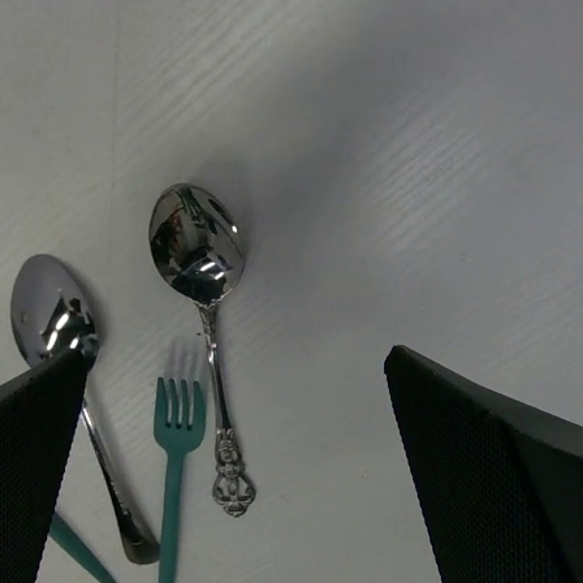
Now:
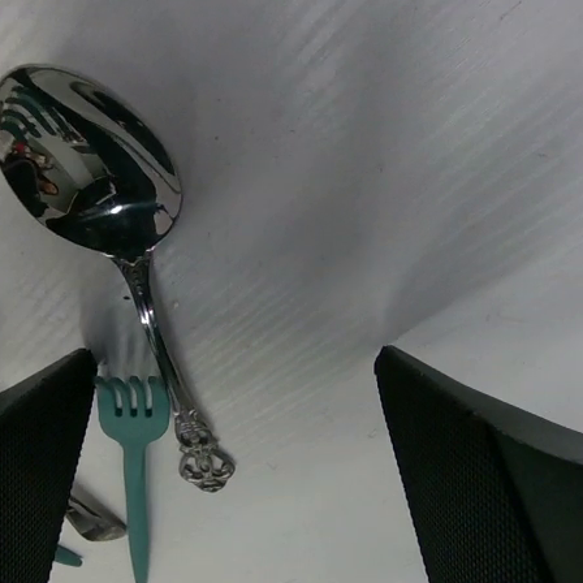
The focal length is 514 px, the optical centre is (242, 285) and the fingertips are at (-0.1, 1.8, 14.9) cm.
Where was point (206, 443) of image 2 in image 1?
[236, 464]
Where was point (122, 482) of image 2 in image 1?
[162, 497]
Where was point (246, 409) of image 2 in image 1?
[270, 436]
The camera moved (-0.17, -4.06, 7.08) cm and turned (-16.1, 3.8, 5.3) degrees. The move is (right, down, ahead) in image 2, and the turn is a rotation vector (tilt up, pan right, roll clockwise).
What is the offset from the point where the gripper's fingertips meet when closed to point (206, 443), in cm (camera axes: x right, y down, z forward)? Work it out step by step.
Same point in image 1: (236, 464)
Lens distortion: small
Without the rotation = (236, 464) rotated by (16.1, -3.8, -5.3) degrees = (212, 315)
Parallax in y = 315 - 443 = -128 px
Pixels from centre = 315 - 285 = 30 px
Depth = (focal length * move down - pixels from centre * move ahead) / parallax = (514 * (-4.06) - 30 * 7.08) / (-128) = (-2086.84 - 212.4) / (-128) = -2299.24 / (-128) = 18.0 cm
Right of the camera = (x - centre x) * depth / focal length = (206 - 242) * 18.0 / 514 = -1.3 cm
Down from the camera = (y - centre y) * depth / focal length = (443 - 285) * 18.0 / 514 = 5.5 cm
From the fingertips = (right, down, depth) - fingertips = (-1.3, 5.5, 18.0) - (-0.1, 1.8, 14.9) = (-1.2, 3.7, 3.1) cm
Would the fingertips close on that exact spot? no
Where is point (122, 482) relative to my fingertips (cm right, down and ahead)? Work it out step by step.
Same point in image 1: (162, 497)
Lens distortion: small
Without the rotation = (162, 497) rotated by (16.1, -3.8, -5.3) degrees = (146, 351)
Parallax in y = 351 - 482 = -131 px
Pixels from centre = 351 - 285 = 66 px
Depth = (focal length * move down - pixels from centre * move ahead) / parallax = (514 * (-4.06) - 66 * 7.08) / (-131) = (-2086.84 - 467.28) / (-131) = -2554.12 / (-131) = 19.5 cm
Right of the camera = (x - centre x) * depth / focal length = (122 - 242) * 19.5 / 514 = -4.6 cm
Down from the camera = (y - centre y) * depth / focal length = (482 - 285) * 19.5 / 514 = 7.5 cm
From the fingertips = (right, down, depth) - fingertips = (-4.6, 7.5, 19.5) - (-0.1, 1.8, 14.9) = (-4.5, 5.7, 4.6) cm
Would the fingertips close on that exact spot? no
